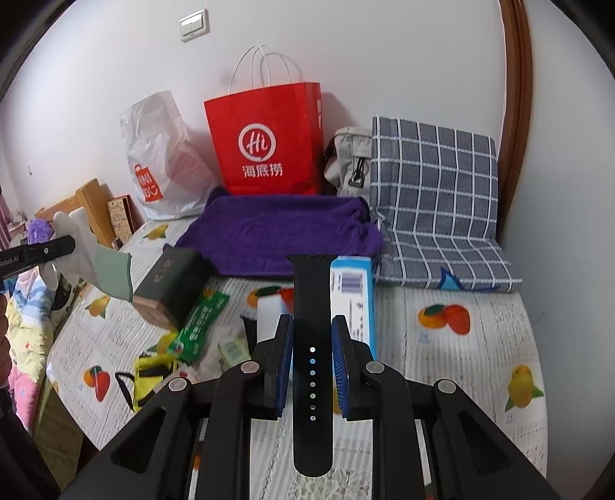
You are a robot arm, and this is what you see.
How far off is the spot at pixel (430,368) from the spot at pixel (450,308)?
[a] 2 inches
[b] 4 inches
b
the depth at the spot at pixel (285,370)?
3 inches
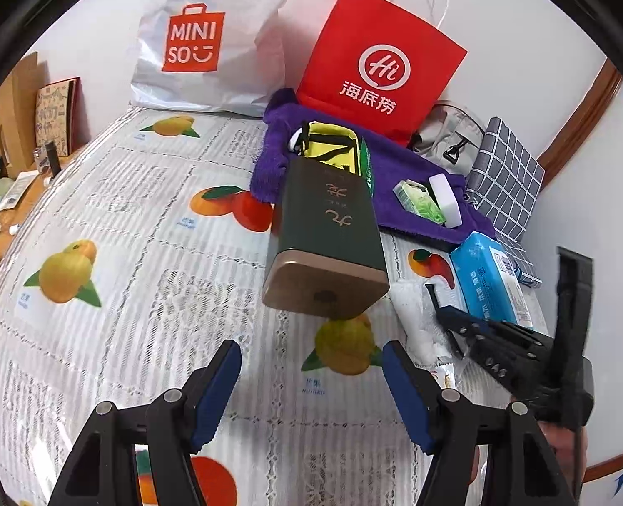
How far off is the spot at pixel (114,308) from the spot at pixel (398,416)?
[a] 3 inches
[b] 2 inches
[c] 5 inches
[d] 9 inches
d
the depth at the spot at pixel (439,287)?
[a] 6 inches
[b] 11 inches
b
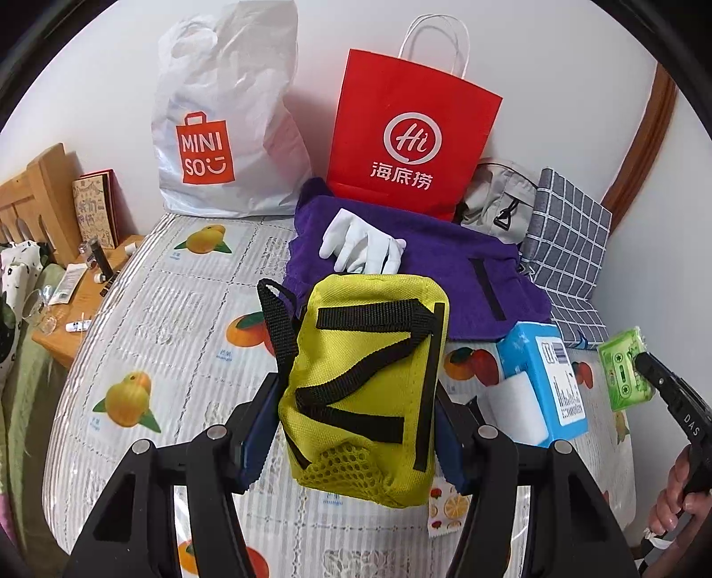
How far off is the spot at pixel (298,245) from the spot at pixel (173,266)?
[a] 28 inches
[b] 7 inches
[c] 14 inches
b
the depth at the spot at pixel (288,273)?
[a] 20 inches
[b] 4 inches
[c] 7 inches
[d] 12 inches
d
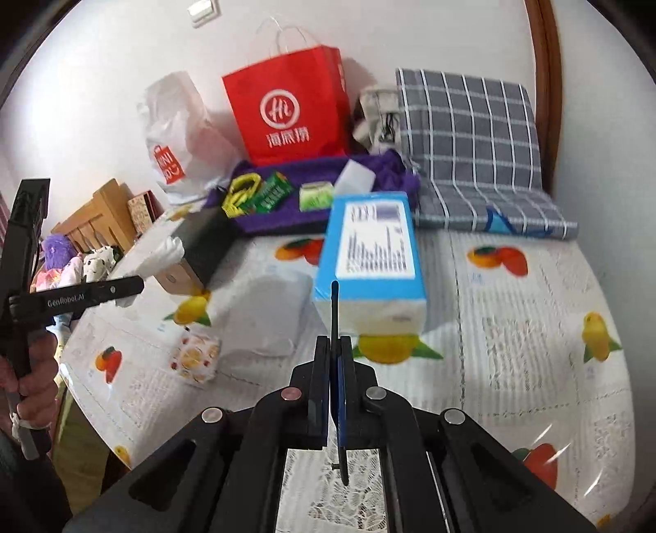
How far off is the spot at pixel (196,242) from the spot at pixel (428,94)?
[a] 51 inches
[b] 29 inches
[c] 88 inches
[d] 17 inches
d
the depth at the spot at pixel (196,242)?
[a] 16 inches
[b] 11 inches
b
